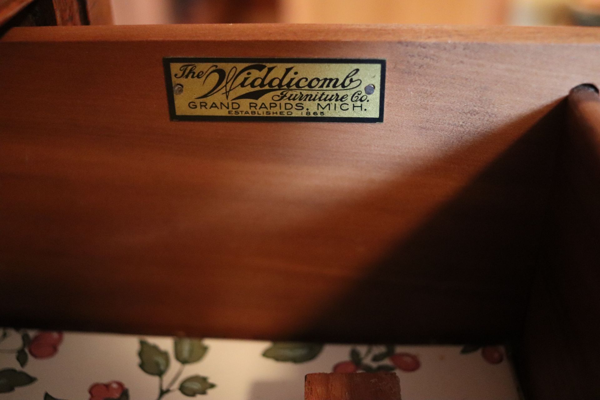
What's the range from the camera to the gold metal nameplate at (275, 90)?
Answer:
24 centimeters.
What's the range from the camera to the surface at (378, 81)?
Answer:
24 centimeters.
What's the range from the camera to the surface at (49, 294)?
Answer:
29 centimeters.
